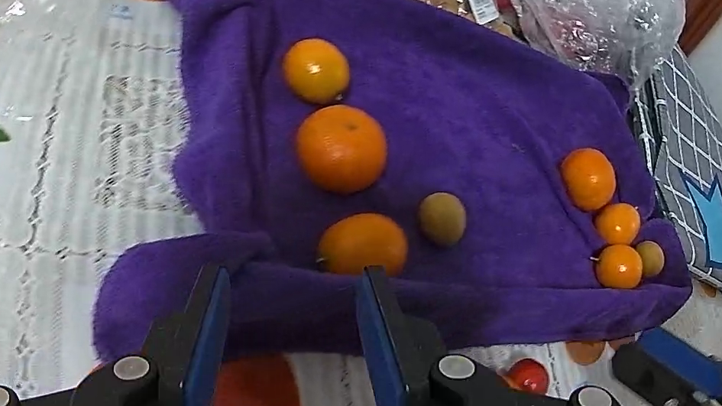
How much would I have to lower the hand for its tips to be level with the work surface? 0.055 m
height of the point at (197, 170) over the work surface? 0.028 m
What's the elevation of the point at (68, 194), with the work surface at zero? 0.000 m
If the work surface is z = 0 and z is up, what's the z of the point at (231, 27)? 0.035 m
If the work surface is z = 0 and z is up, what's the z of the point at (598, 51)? 0.050 m
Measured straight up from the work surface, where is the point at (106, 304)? 0.021 m
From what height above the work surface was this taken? 0.172 m
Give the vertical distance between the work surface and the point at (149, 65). 0.000 m
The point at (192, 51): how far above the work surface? 0.024 m
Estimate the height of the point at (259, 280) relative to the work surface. 0.037 m
